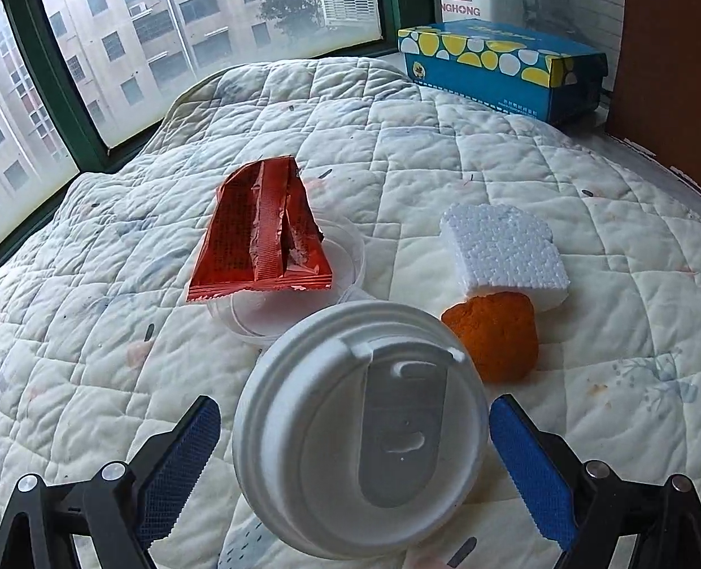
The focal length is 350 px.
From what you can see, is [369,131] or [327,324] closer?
[327,324]

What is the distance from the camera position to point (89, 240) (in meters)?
0.291

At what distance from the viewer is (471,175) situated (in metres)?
0.247

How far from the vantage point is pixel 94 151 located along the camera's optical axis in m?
0.403

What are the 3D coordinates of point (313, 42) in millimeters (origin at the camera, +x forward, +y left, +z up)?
(526, 68, 447)

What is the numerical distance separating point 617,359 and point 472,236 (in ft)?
0.332

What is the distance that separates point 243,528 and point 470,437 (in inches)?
4.11

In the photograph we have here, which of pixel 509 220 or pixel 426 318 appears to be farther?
pixel 509 220

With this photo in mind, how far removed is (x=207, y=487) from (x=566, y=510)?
0.483 feet

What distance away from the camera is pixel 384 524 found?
3.65 inches

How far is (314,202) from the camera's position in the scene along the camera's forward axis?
250mm

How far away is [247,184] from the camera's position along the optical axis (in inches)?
7.59

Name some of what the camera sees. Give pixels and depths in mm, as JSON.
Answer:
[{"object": "quilt", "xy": [636, 270], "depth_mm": 167}, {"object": "white cup lid", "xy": [360, 430], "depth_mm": 93}]

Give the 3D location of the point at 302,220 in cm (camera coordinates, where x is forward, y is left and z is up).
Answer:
(18.5, 2.6, 3.4)

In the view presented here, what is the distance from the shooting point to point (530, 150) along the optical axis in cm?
25.8

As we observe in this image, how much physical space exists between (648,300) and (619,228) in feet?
0.209

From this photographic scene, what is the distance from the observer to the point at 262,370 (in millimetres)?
93

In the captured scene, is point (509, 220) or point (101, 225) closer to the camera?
point (509, 220)
